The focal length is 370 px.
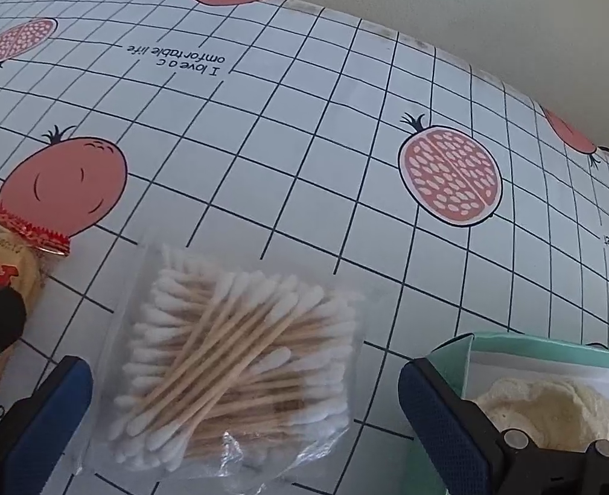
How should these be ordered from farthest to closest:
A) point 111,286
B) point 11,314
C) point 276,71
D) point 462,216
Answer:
point 276,71, point 462,216, point 111,286, point 11,314

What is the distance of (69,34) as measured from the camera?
195 mm

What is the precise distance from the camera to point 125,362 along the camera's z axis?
0.099 metres

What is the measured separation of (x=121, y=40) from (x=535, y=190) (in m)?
0.276

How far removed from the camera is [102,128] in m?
0.160

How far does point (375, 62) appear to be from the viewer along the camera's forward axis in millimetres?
215

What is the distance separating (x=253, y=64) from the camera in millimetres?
195

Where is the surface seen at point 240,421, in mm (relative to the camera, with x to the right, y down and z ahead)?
(-17, 50, 96)

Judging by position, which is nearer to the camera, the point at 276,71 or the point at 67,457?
the point at 67,457

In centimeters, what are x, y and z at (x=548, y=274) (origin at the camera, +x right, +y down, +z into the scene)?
(13.2, 1.4, 16.7)

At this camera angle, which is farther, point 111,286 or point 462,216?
point 462,216

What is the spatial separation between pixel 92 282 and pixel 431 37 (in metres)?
0.337

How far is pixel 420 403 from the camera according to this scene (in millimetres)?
95

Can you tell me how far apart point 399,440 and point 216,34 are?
24.1cm

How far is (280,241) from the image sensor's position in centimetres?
14.9

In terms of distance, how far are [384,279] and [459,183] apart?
0.073 m

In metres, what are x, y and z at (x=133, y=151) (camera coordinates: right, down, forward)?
(-0.079, -0.046, 0.157)

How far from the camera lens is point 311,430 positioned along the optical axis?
0.098m

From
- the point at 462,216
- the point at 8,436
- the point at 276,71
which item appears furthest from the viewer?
the point at 276,71

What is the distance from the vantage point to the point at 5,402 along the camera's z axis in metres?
0.098

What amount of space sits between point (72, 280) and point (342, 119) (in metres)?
0.149

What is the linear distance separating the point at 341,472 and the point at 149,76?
0.214 meters
